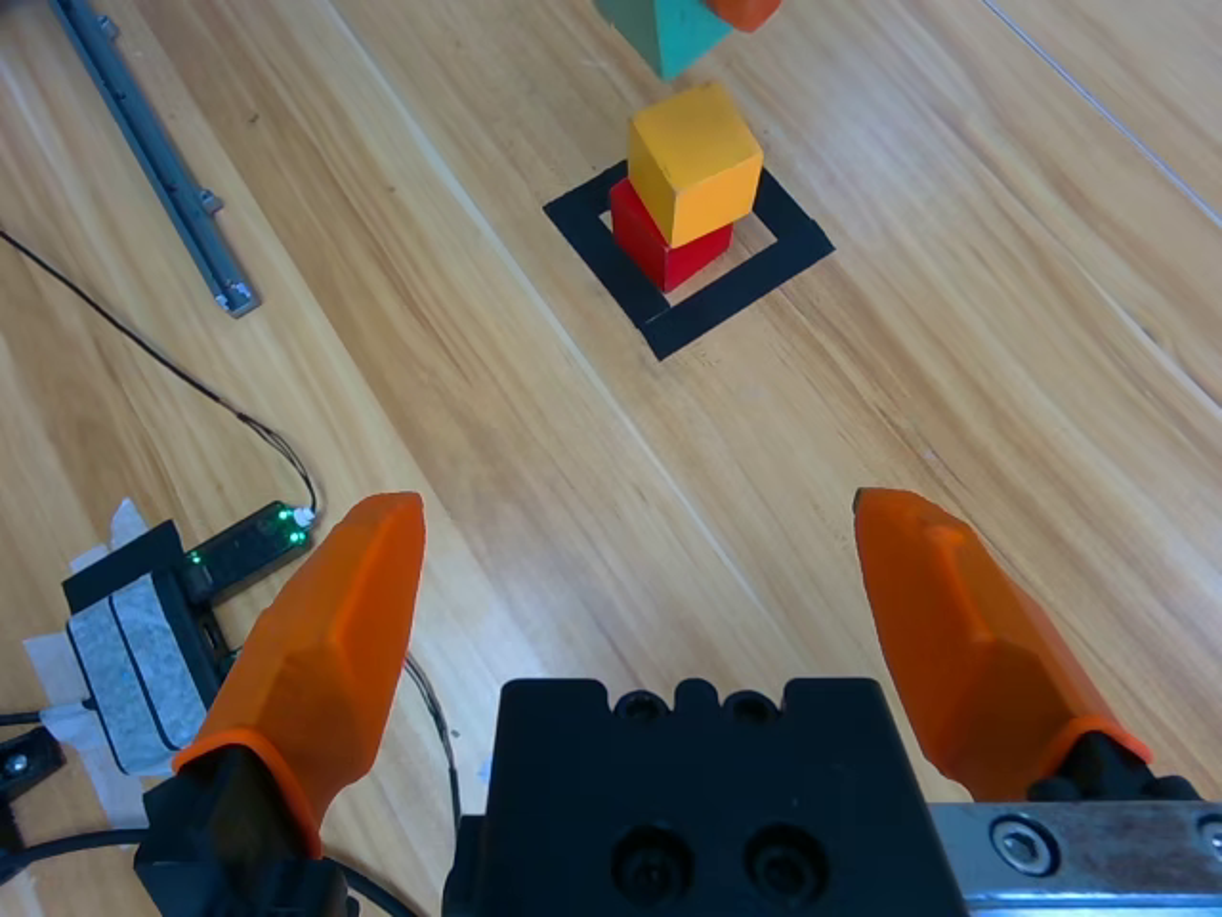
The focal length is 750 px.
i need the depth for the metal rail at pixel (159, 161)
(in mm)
377 millimetres.
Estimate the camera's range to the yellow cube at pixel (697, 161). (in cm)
28.3 centimetres.
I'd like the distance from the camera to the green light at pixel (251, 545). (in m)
0.324 metres.
